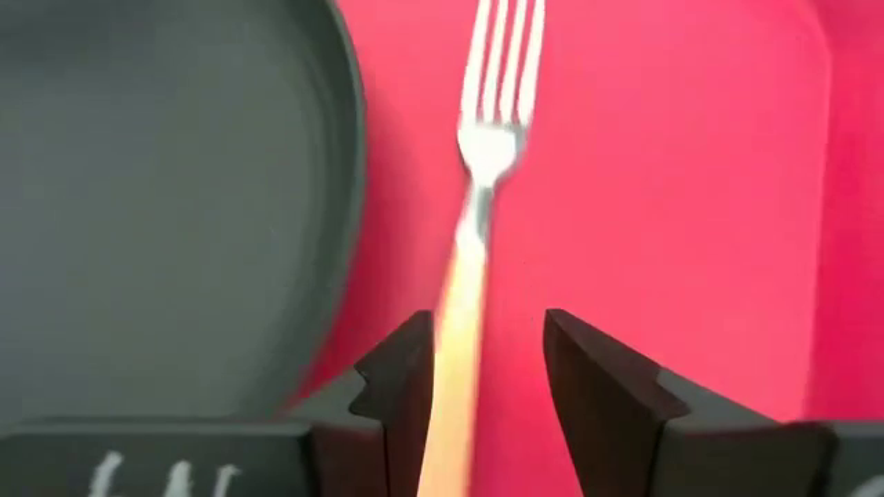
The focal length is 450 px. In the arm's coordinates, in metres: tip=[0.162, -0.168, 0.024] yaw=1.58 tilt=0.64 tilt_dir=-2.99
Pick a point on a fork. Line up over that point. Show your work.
Fork: at (470, 262)
Going straight down, the gripper lands at: (487, 334)
Offset right in the picture ~ -0.006 m
Offset up in the picture ~ 0.022 m
Picture right, in the arm's axes = (cos(yaw), sin(yaw)) = (cos(1.58), sin(1.58)) = (-0.009, 1.000)
Picture up, in the arm's axes = (-sin(yaw), cos(yaw)) = (-1.000, -0.009)
Move = offset right * picture right + offset up * picture up = -0.006 * (-0.009, 1.000) + 0.022 * (-1.000, -0.009) = (-0.022, -0.006) m
Goal = tip + move = (0.162, -0.168) + (-0.022, -0.006) = (0.140, -0.174) m
Length of the move = sqrt((-0.022)**2 + (-0.006)**2) = 0.023 m
Lined up before the move (within 0.02 m)? 0.023 >= 0.02, so no
